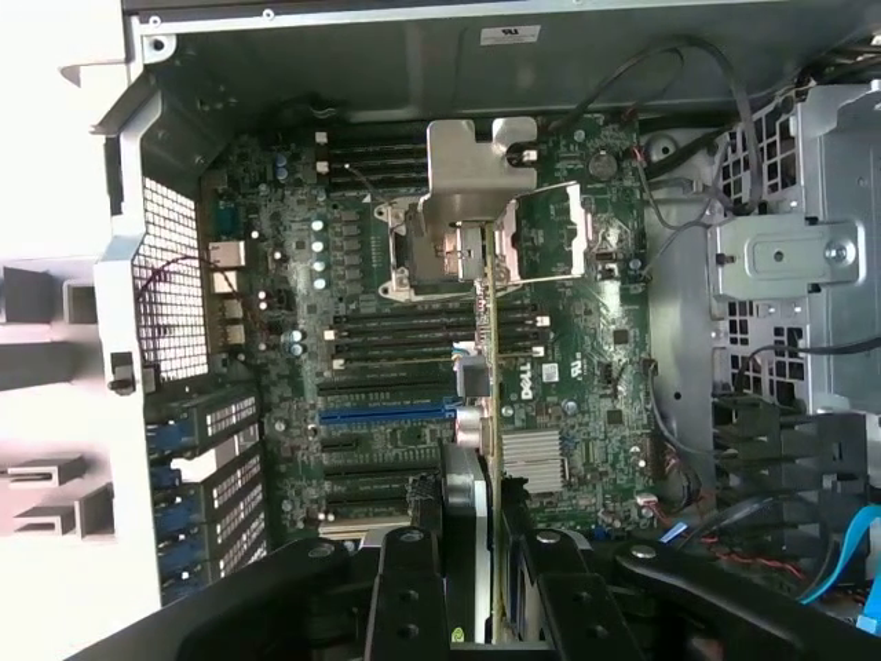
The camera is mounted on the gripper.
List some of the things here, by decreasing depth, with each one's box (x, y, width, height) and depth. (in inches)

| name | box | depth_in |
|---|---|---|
| black cable | [644, 125, 88, 55] | 15.7 |
| black cable | [639, 112, 99, 23] | 15.6 |
| black cable | [673, 457, 29, 57] | 15.5 |
| silver heatsink | [502, 428, 61, 66] | 15.4 |
| green motherboard | [211, 116, 441, 428] | 15.3 |
| black cable | [546, 37, 144, 97] | 12.8 |
| gray metal bracket | [710, 213, 153, 87] | 12.3 |
| black cable | [816, 55, 65, 29] | 11.8 |
| black cable | [676, 493, 161, 106] | 11.6 |
| black cable | [732, 336, 149, 58] | 11.5 |
| blue cable | [801, 505, 80, 117] | 11.4 |
| gray metal bracket | [420, 117, 117, 114] | 5.3 |

